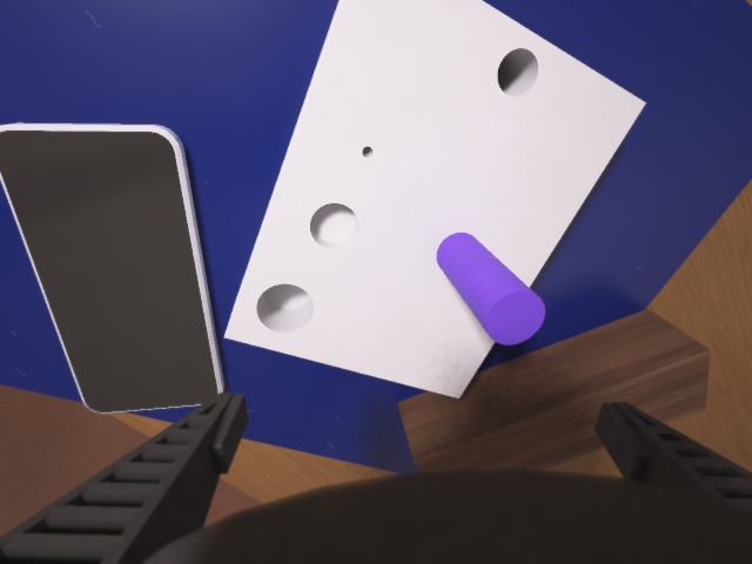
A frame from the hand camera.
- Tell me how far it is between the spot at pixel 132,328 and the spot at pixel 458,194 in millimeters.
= 163
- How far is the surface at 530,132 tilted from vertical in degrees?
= 90
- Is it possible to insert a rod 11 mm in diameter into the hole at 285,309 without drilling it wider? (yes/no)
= yes
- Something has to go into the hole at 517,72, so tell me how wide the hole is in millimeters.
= 16
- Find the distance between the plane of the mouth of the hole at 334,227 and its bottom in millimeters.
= 9
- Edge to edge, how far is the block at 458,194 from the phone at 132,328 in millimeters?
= 12
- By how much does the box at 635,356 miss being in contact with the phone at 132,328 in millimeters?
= 101
